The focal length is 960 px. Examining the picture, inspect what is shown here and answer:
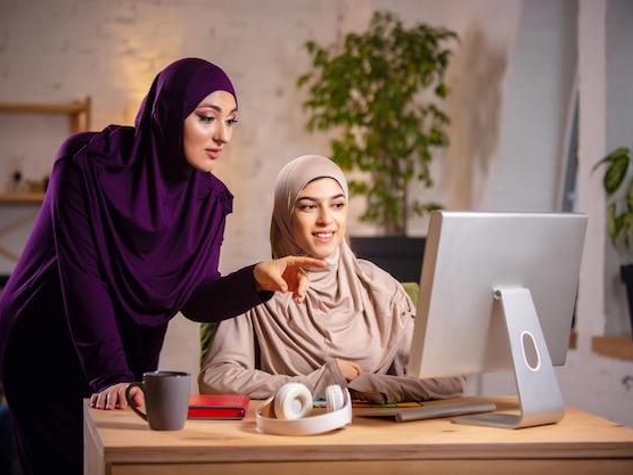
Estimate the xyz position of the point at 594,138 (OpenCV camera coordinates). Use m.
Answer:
(1.11, -0.39, 3.81)

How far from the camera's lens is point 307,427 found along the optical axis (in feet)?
5.29

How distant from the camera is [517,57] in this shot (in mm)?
4443

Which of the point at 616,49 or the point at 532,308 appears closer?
the point at 532,308

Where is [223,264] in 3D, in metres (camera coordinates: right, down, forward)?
(-0.52, 0.15, 5.34)

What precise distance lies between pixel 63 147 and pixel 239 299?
521 mm

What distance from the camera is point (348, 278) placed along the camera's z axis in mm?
2278

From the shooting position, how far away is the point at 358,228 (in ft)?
18.1

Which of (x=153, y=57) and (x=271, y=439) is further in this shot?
(x=153, y=57)

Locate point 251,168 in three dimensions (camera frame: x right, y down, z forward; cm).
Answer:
(-37, -39, 536)

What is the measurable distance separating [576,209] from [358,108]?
118 cm

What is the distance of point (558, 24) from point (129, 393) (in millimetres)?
3256

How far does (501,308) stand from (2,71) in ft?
13.1

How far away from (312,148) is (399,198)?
88cm

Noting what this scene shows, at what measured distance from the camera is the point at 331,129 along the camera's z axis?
5.46 meters

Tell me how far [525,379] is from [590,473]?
0.21m

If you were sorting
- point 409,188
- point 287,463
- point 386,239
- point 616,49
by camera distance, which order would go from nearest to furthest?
point 287,463 → point 616,49 → point 386,239 → point 409,188

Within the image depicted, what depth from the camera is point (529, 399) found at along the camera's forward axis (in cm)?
177

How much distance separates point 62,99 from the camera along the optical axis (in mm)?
5132

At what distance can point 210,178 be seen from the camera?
2.21 m

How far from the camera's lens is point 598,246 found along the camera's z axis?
3.81 m

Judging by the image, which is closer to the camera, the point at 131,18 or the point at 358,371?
the point at 358,371

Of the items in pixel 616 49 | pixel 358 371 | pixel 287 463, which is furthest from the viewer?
pixel 616 49
